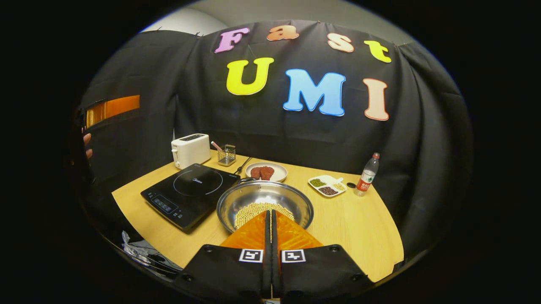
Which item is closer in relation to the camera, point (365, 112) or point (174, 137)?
point (365, 112)

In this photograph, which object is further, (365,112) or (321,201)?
(365,112)

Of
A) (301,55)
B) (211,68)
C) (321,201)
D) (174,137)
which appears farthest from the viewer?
(174,137)

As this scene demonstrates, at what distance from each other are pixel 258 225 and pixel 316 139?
73.7cm

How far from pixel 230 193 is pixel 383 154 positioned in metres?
0.903

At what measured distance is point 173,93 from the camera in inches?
30.29

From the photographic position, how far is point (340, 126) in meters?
0.705

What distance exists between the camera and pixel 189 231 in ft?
0.881

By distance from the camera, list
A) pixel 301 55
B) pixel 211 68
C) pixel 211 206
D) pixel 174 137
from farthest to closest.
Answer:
1. pixel 174 137
2. pixel 211 68
3. pixel 301 55
4. pixel 211 206

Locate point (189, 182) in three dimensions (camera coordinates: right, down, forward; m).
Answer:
(-0.299, 0.112, 0.420)

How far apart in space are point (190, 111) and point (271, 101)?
63.7 cm

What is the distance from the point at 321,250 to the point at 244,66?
1014 mm

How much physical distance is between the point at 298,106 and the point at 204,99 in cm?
67.5

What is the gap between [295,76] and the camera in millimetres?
680

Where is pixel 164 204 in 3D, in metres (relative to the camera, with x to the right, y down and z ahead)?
(-0.317, 0.165, 0.283)

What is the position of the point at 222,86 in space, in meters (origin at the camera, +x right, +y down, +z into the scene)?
(-0.339, -0.544, 0.784)

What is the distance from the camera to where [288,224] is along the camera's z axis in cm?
11.5

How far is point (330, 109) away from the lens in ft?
2.277

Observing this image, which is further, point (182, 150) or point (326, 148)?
point (326, 148)

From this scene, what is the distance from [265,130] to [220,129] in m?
0.334

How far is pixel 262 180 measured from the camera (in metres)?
0.459

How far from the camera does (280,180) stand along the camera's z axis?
612 mm

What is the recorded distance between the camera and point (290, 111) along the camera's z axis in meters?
0.758
